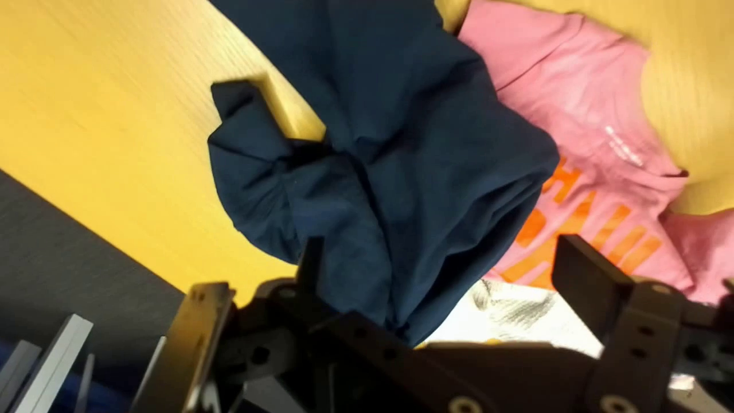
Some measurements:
**Question:** From this vantage point, how far off is the surface at (70, 332)?
a: 256 cm b: 380 cm c: 173 cm
**Answer:** c

**Question:** From this vantage point, how far off is the pink-and-orange garment near (585, 103)?
a: 90 cm b: 55 cm c: 33 cm
**Answer:** c

**Question:** From this vantage point, how far off is the surface at (83, 376)?
a: 303 cm b: 193 cm
**Answer:** b

**Question:** From this vantage point, how far off is the shirt near (413, 155)?
a: 29 cm b: 18 cm
**Answer:** a

**Question:** From this vantage point, how far off is the white cloth near (516, 309)?
a: 91 cm b: 43 cm c: 190 cm
**Answer:** b

**Question:** From this vantage point, how far off is the surface at (114, 98)?
a: 20 cm b: 56 cm c: 34 cm d: 12 cm
**Answer:** c

**Question:** At what distance from the camera does the surface at (205, 97) appear?
a: 34 cm b: 22 cm c: 15 cm
**Answer:** a

**Question:** Please identify which of the surface at (300, 172) and the surface at (237, 270) is nearest the camera.
a: the surface at (300, 172) b: the surface at (237, 270)
**Answer:** a

